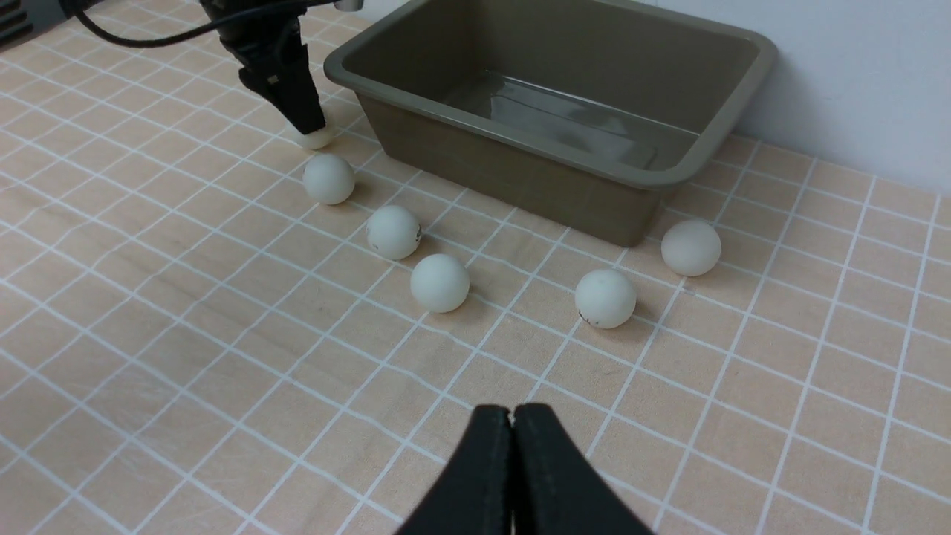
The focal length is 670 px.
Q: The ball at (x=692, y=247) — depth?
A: That's 46.2 centimetres.
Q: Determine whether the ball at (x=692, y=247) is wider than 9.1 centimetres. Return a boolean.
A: False
